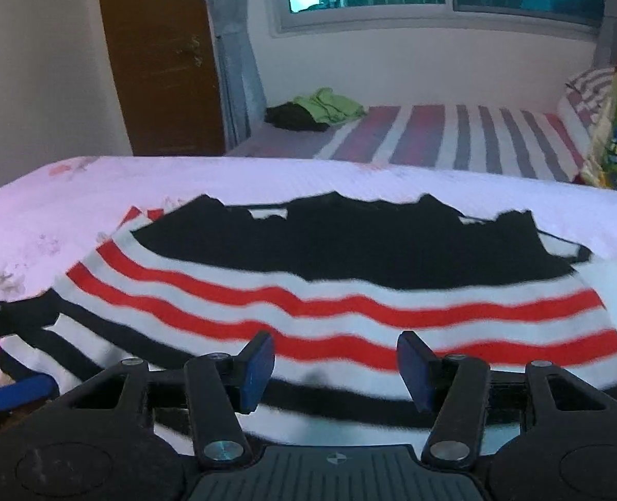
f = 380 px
**What's the distance to pixel (405, 297) from the camera position in centimetres?**
25 centimetres.

**Estimate how far from the lens pixel (476, 70) is. [centimetres]**
149 centimetres.

**Give me the depth of pixel (252, 39). [centimetres]**
175 centimetres.

**Estimate how far from the lens pixel (312, 33) is. [centimetres]**
166 centimetres.

**Give me the depth of pixel (276, 45). [centimetres]**
174 centimetres.

**Report the depth value at pixel (295, 252). [centimetres]**
30 centimetres.

**How far away does pixel (148, 323) sit from the point where this was shot in centimetres?**
25 centimetres.

**How far do you reckon pixel (276, 45) is from pixel (252, 39) in centimetres?**
14 centimetres.

